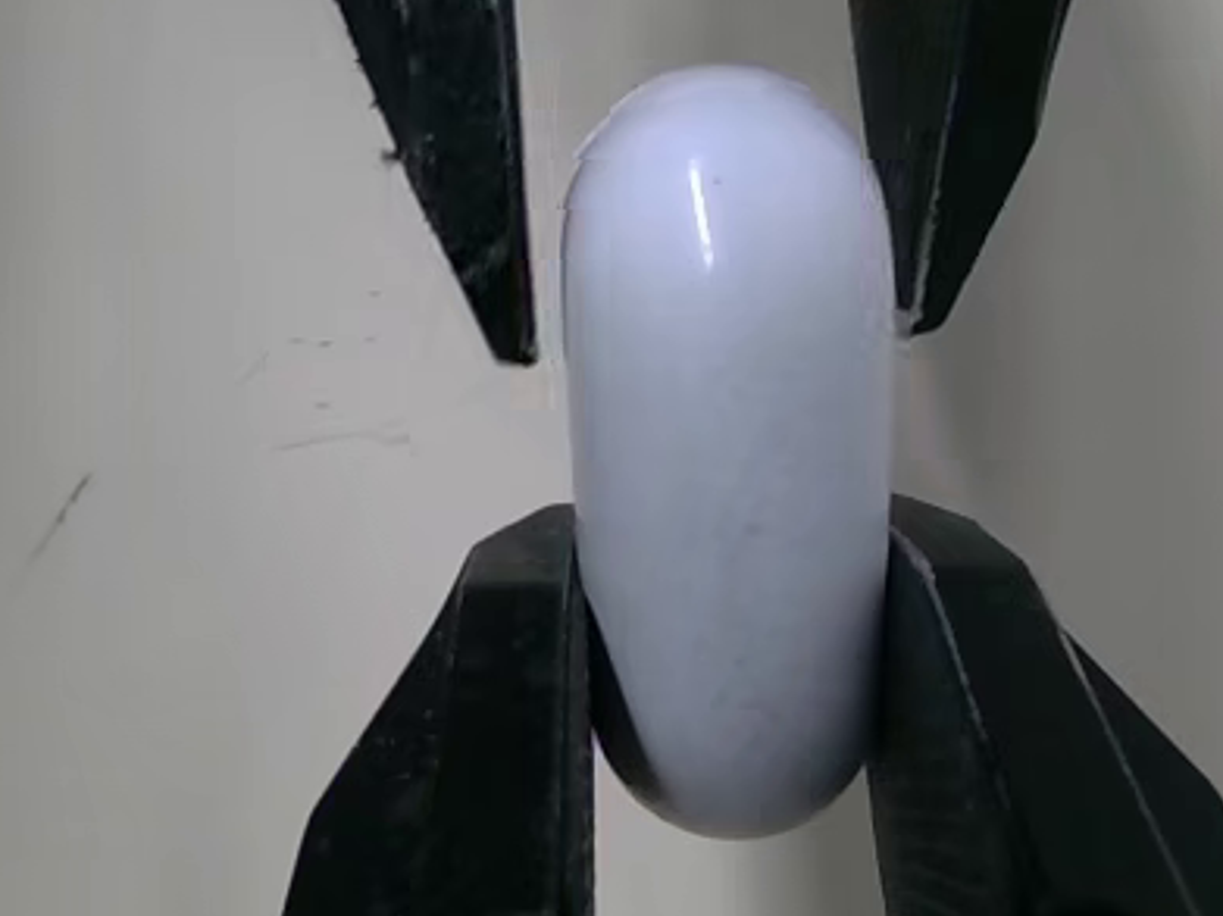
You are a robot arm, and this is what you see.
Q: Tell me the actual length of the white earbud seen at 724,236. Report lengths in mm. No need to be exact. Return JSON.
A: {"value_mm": 48}
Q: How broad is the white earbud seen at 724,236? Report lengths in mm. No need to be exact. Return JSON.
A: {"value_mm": 19}
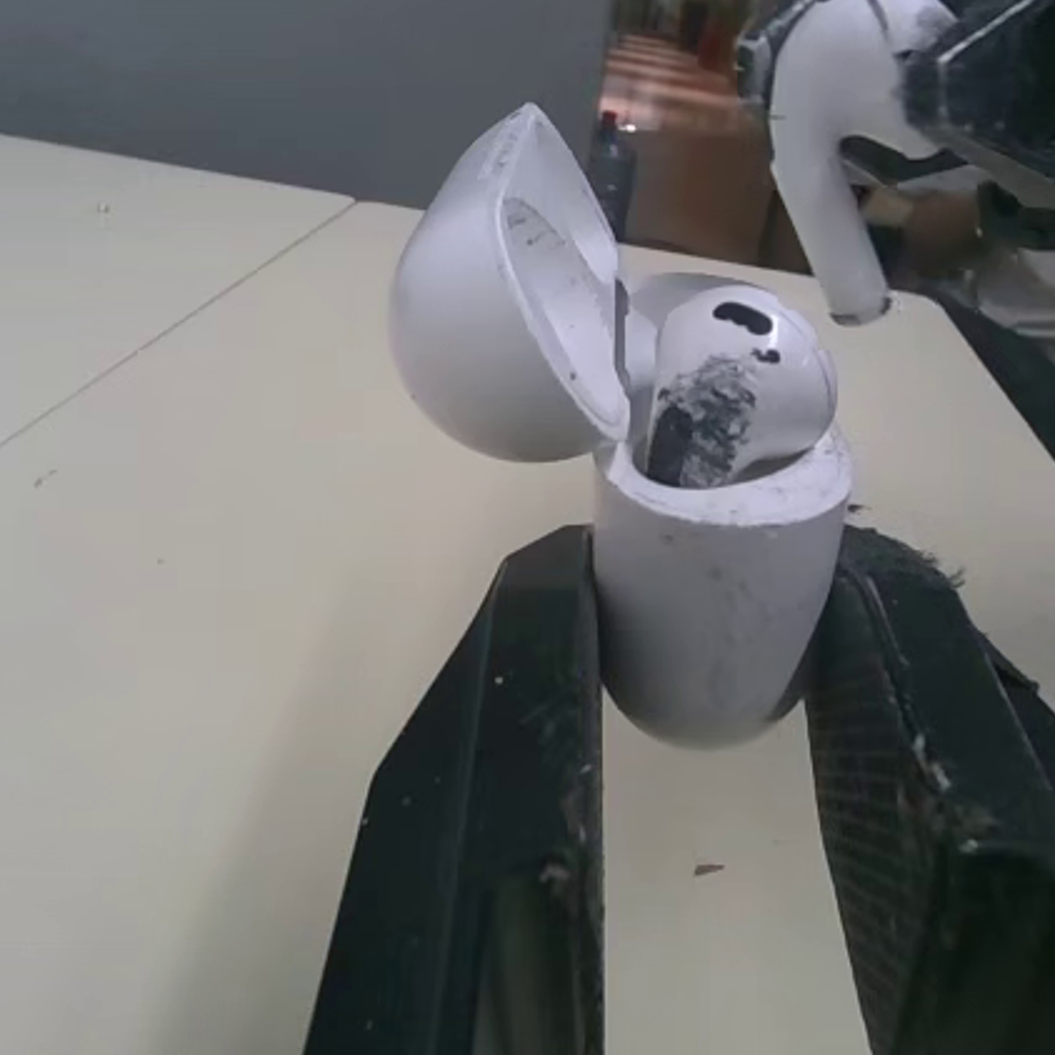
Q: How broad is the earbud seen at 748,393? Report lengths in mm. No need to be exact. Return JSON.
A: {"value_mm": 14}
